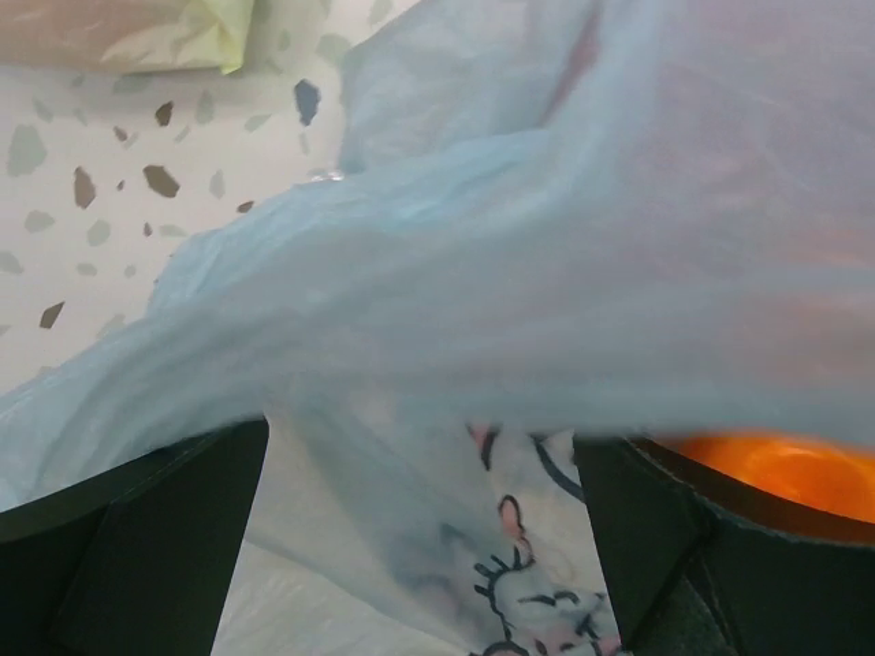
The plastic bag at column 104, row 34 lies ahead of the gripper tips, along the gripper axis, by 14 cm.
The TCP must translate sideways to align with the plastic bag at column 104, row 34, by 12 cm to the left.
